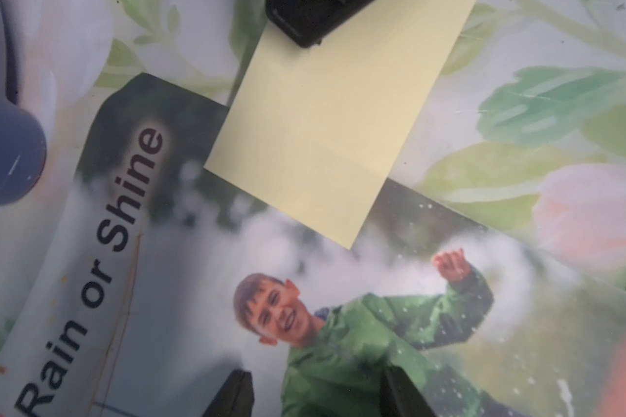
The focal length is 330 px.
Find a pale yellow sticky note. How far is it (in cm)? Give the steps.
Position in the image: (328, 103)
Endpoints: (259, 42), (413, 120)
Span in pixels = √((413 − 259)² + (120 − 42)²) = 173 px
True span ≈ 6.0 cm
Distance from the camera = focal length × true span / span in pixels = 330 × 6.0 / 173 = 11.4 cm
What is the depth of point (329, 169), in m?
0.11
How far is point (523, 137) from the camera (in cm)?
10.7
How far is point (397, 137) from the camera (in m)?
0.11
